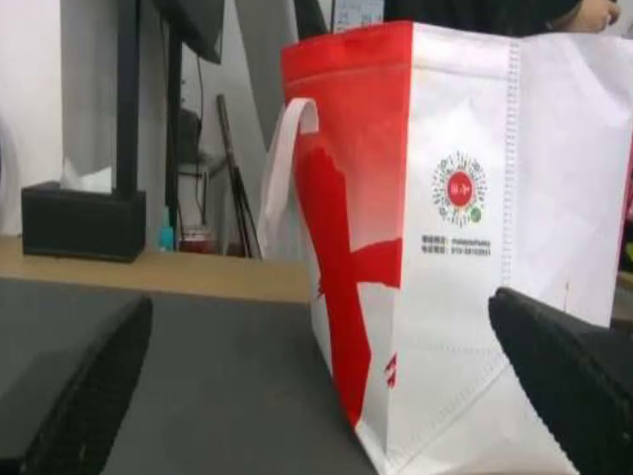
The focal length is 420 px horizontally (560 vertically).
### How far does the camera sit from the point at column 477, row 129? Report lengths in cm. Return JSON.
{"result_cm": 33.8}

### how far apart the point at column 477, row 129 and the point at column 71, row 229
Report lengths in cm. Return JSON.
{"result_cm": 72.2}

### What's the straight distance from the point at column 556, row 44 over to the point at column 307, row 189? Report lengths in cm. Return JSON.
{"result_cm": 21.3}

